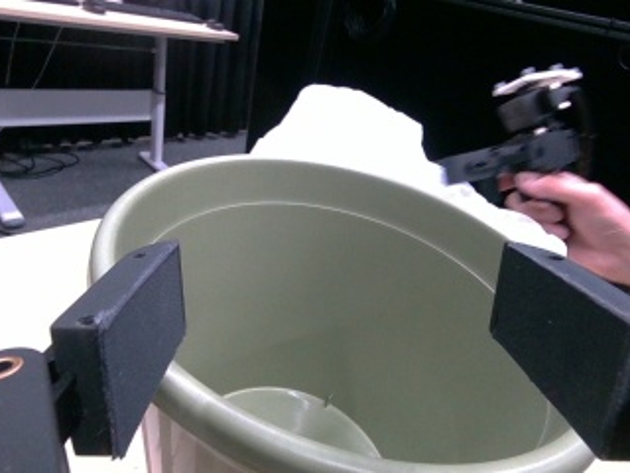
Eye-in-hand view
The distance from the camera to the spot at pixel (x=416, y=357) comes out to 0.3m.
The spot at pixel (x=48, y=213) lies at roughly 1.6m from the camera.
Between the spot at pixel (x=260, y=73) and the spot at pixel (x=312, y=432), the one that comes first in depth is the spot at pixel (x=312, y=432).
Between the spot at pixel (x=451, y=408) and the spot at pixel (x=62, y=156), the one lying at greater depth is the spot at pixel (x=62, y=156).
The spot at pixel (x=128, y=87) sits 2.0m from the camera.
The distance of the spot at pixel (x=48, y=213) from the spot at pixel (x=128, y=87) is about 0.7m.
